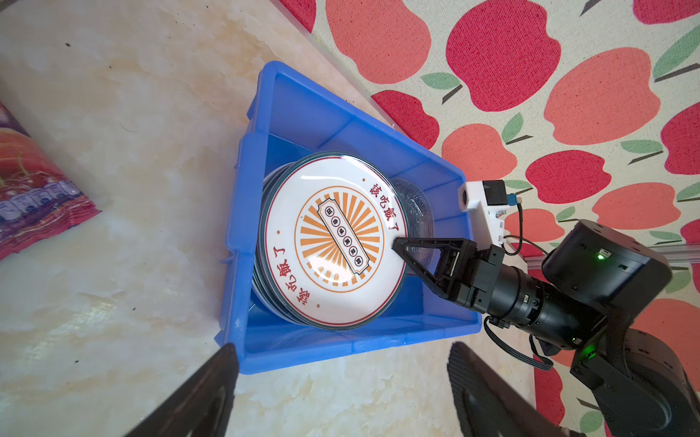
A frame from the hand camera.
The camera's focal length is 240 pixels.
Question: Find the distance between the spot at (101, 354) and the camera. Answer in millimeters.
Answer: 191 mm.

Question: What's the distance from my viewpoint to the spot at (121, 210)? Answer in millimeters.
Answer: 214 mm.

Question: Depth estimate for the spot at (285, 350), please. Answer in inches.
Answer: 7.2 in.

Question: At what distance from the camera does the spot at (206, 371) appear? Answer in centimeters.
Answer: 7.6 cm.

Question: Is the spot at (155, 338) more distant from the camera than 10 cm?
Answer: Yes.

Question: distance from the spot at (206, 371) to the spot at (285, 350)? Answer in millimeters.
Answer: 118 mm.

